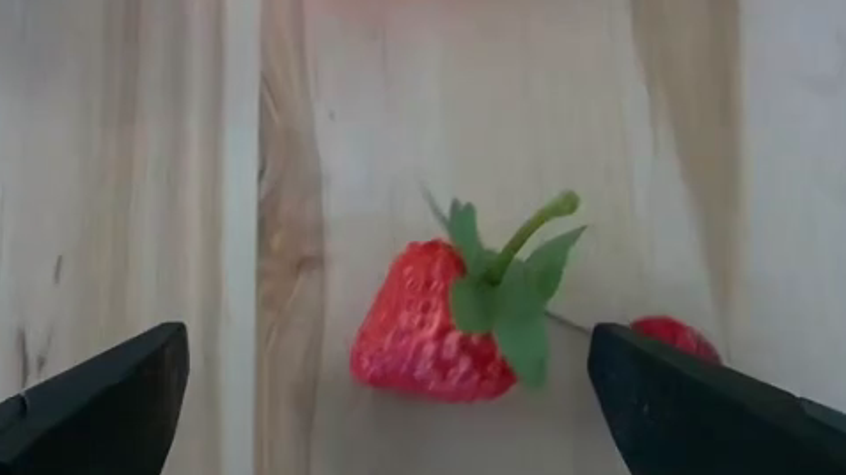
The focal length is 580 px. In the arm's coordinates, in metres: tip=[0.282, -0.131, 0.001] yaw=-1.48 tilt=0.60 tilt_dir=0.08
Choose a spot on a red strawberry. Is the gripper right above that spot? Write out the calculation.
Red strawberry: pixel (438, 328)
Going straight down, the gripper lands at: (403, 353)
Gap right in the picture ≈ 0.004 m
Gap up in the picture ≈ 0.003 m
Picture right, in the arm's axes = (cos(yaw), sin(yaw)) = (cos(-1.48), sin(-1.48)) = (0.091, -0.996)
Picture up, in the arm's axes = (-sin(yaw), cos(yaw)) = (0.996, 0.091)
Move = gap right × picture right + gap up × picture up = 0.004 × (0.091, -0.996) + 0.003 × (0.996, 0.091) = (0.003, -0.004) m
Target = tip + move = (0.282, -0.131) + (0.003, -0.004) = (0.285, -0.135) m
Length of the move = √(0.003² + (-0.004)²) = 0.005 m
Lined up (within 0.02 m)? 0.005 < 0.02, so yes
